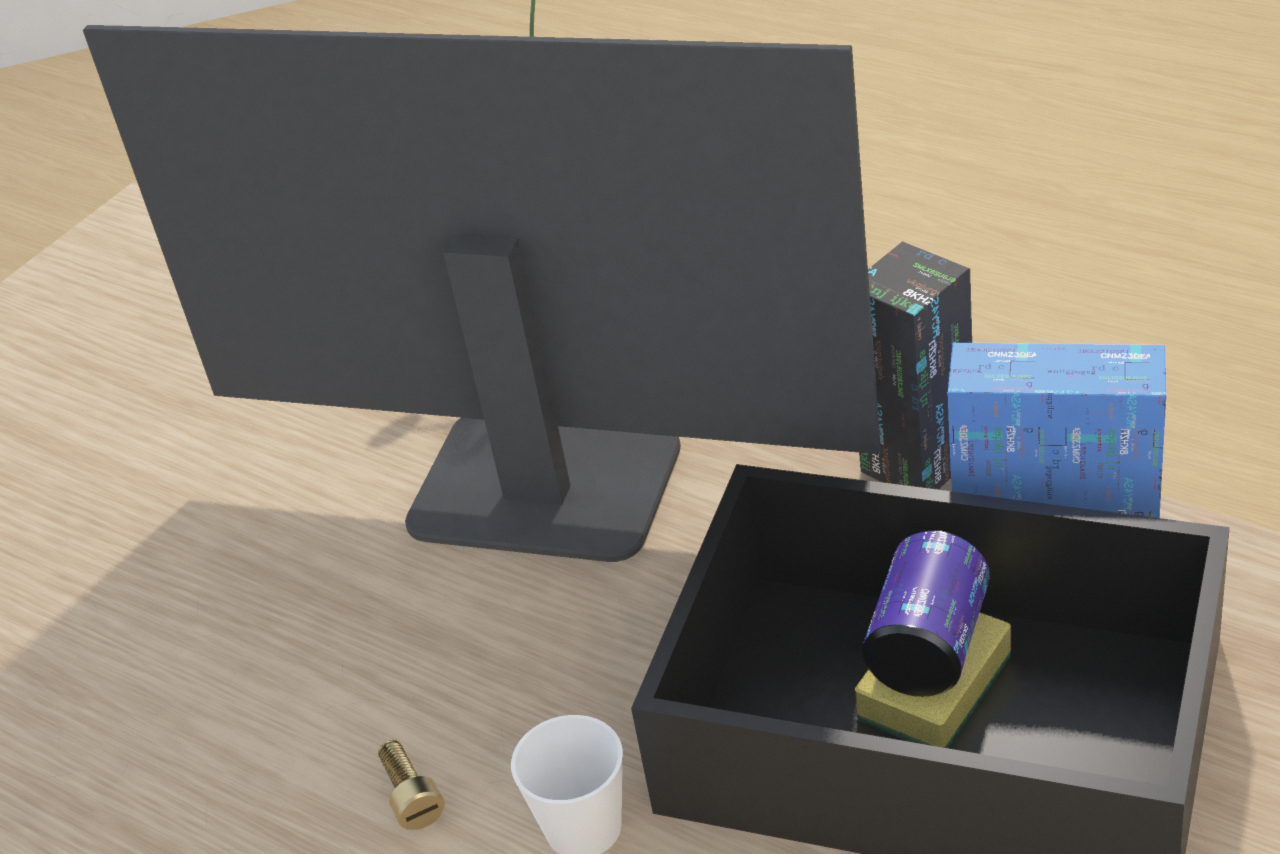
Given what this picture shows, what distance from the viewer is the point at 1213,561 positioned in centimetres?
141.5

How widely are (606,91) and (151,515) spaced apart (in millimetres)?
641

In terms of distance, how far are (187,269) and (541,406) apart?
0.332 metres

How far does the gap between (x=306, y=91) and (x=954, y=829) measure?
0.739 m

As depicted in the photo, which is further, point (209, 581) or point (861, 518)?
point (209, 581)

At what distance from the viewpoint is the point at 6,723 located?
1.621m

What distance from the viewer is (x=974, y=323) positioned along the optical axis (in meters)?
2.844

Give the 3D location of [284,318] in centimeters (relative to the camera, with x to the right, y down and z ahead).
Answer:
(-30.8, -9.4, 169.6)

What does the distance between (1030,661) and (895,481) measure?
227 mm

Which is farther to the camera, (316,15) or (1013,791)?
(316,15)

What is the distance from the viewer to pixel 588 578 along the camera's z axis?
165.8 centimetres

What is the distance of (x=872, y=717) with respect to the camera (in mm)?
1484

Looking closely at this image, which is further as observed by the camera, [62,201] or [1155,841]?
[62,201]

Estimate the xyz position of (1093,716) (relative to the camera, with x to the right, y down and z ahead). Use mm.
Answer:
(341, 218, 1471)

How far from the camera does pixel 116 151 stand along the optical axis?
139.33 inches

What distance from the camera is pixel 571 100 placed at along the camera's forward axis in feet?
4.782

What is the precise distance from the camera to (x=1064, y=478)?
1.527 meters
